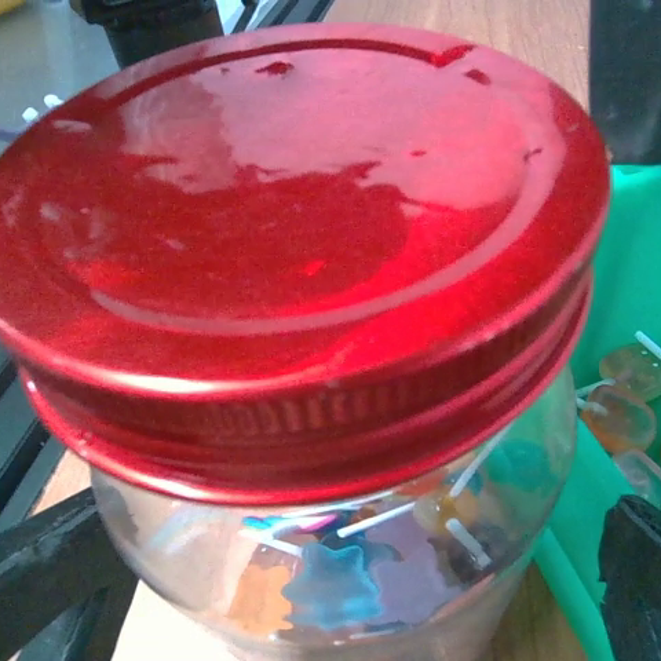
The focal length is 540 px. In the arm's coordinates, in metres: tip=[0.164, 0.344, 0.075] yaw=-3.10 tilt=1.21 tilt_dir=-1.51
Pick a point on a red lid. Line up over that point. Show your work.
Red lid: pixel (277, 269)
Going straight down, the gripper lands at: (374, 520)
Offset right in the image ≈ -0.005 m
Offset up in the image ≈ -0.007 m (measured in the arm's xy plane; from this camera angle, the point appears above the landing spot)
Image right, in the arm's axes = (cos(yaw), sin(yaw)) = (cos(-3.10), sin(-3.10)) = (-0.999, -0.042)
Image up, in the arm's axes = (-sin(yaw), cos(yaw)) = (0.042, -0.999)
Move = offset right × image right + offset up × image up = -0.005 × (-0.999, -0.042) + (-0.007) × (0.042, -0.999) = (0.005, 0.007) m
Goal = tip + move = (0.164, 0.344) + (0.005, 0.007) = (0.169, 0.351) m
Distance to move = √(0.005² + 0.007²) = 0.009 m
Lined up before moving (within 0.02 m)? 0.009 < 0.02, so yes
